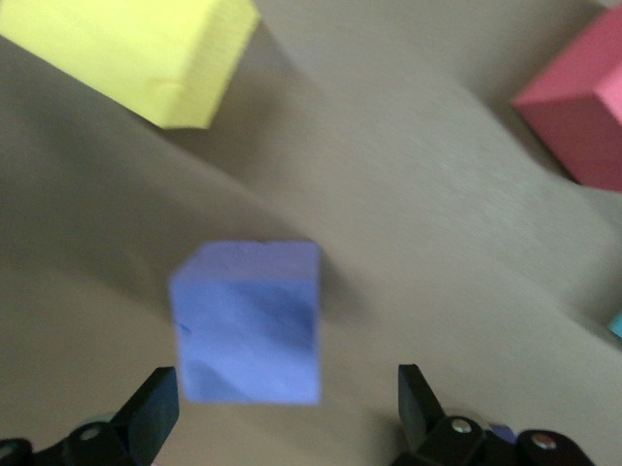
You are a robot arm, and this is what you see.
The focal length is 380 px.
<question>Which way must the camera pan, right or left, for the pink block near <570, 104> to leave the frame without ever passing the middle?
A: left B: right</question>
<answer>A: left</answer>
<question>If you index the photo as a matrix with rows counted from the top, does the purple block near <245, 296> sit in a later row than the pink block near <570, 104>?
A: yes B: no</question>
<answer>A: yes</answer>
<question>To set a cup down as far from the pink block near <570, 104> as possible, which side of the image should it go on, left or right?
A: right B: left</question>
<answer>B: left</answer>
